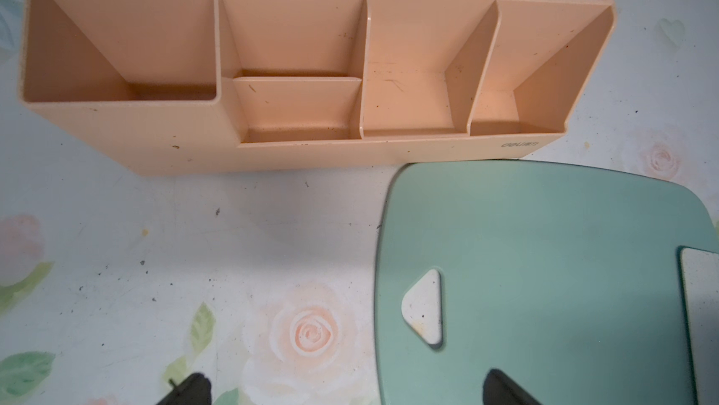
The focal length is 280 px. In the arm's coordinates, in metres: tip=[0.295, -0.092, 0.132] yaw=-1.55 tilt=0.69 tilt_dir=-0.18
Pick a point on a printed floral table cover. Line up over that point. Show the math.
Printed floral table cover: pixel (123, 280)
Going straight down, the gripper lands at: (321, 312)
Gap right in the image ≈ -0.139 m
Gap up in the image ≈ 0.023 m
Image right, in the arm's axes = (cos(yaw), sin(yaw)) = (cos(-1.55), sin(-1.55)) = (0.021, -1.000)
Image up, in the arm's axes = (-sin(yaw), cos(yaw)) = (1.000, 0.021)
Move = gap right * image right + gap up * image up = -0.139 * (0.021, -1.000) + 0.023 * (1.000, 0.021) = (0.020, 0.139) m
Goal = tip + move = (0.295, -0.092) + (0.020, 0.139) = (0.315, 0.047) m
Distance to move = sqrt(0.020^2 + 0.139^2) = 0.140 m
Already lined up (within 0.02 m)? 0.140 >= 0.02, so no
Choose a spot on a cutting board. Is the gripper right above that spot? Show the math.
Cutting board: pixel (552, 245)
Going straight down, the gripper lands at: (321, 312)
Gap right in the image ≈ 0.204 m
Gap up in the image ≈ 0.049 m
Image right, in the arm's axes = (cos(yaw), sin(yaw)) = (cos(-1.55), sin(-1.55)) = (0.021, -1.000)
Image up, in the arm's axes = (-sin(yaw), cos(yaw)) = (1.000, 0.021)
Move = gap right * image right + gap up * image up = 0.204 * (0.021, -1.000) + 0.049 * (1.000, 0.021) = (0.053, -0.203) m
Goal = tip + move = (0.295, -0.092) + (0.053, -0.203) = (0.348, -0.295) m
Distance to move = sqrt(0.053^2 + (-0.203)^2) = 0.210 m
Lined up (within 0.02 m)? 0.210 >= 0.02, so no
